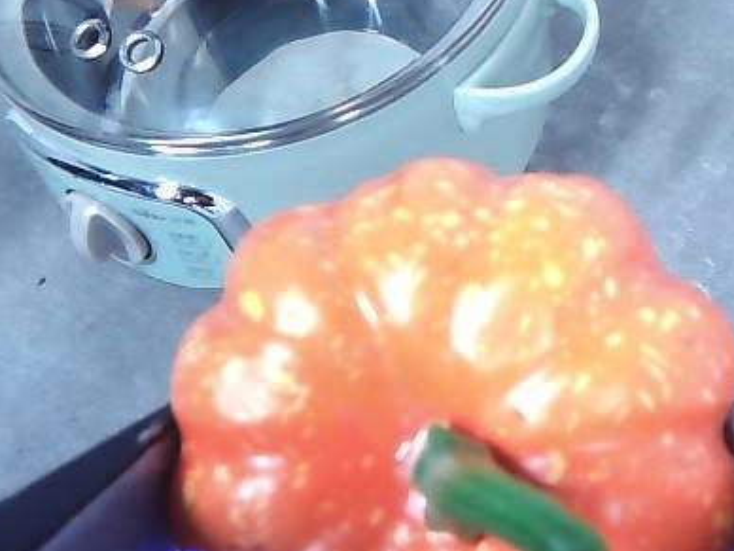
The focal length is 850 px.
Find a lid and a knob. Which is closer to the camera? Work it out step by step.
Lid: pixel (142, 25), depth: about 45.1 cm
Knob: pixel (104, 233), depth: about 34.4 cm
Comparison: 34.4 < 45.1
Closer: knob
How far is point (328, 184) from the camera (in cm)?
32.0
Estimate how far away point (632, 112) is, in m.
0.464
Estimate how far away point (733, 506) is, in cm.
10.1
